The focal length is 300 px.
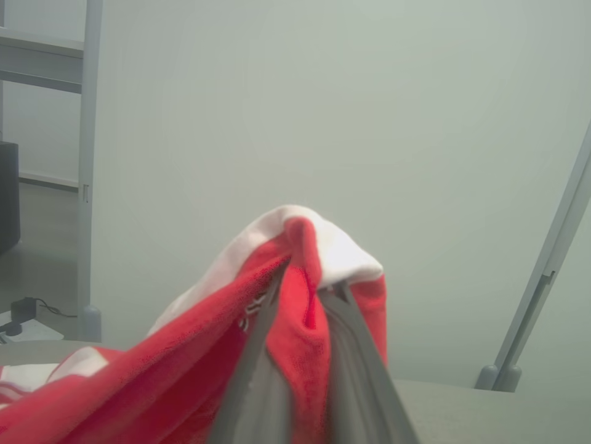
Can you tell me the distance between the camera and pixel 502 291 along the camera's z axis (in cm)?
64.1

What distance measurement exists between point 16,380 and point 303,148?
49.2 cm

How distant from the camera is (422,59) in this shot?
540 millimetres

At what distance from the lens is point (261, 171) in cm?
58.4

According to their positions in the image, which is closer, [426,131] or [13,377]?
[13,377]

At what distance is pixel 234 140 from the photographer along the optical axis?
57.1cm

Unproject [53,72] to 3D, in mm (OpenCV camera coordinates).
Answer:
(-472, -292, 609)

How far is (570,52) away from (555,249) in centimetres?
39.6

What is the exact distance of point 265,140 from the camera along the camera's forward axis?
0.572 m

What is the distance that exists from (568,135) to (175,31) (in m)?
0.766

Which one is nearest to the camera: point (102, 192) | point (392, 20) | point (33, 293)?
point (392, 20)

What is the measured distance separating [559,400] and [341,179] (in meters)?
0.497

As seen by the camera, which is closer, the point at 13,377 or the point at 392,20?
the point at 13,377

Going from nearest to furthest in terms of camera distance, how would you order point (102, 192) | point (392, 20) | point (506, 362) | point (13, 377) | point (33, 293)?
point (13, 377) → point (392, 20) → point (102, 192) → point (506, 362) → point (33, 293)

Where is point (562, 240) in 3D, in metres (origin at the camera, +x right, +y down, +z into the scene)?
(0.587, 0.039, 0.618)

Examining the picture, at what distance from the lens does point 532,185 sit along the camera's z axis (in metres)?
0.591

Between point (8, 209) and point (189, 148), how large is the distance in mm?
1214

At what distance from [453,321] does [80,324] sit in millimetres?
814

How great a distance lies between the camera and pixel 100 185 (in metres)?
0.589

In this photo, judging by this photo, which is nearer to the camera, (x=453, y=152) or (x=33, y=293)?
(x=453, y=152)

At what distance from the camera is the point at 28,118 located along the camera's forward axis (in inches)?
94.06

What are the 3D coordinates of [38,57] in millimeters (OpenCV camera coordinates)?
(-487, -313, 588)

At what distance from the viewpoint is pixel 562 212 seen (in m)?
0.606
